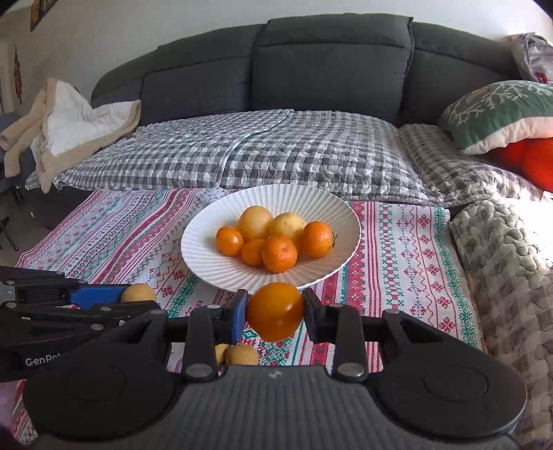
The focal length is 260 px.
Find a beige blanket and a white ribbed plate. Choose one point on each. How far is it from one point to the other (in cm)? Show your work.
Beige blanket: pixel (69, 121), depth ≈ 92.7 cm
White ribbed plate: pixel (311, 201), depth ≈ 35.5 cm
Offset in the image plane ≈ 125.2 cm
Depth offset = 92.7 - 35.5 = 57.2 cm
Total distance = sqrt(offset in the image plane^2 + depth offset^2) = sqrt(125.2^2 + 57.2^2) = 137.6 cm
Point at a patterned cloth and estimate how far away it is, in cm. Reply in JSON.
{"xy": [415, 260], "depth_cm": 27.9}
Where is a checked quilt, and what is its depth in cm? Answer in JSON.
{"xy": [277, 149], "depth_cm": 47.2}
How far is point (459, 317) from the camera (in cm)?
19.9
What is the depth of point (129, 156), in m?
0.573
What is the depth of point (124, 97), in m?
1.025
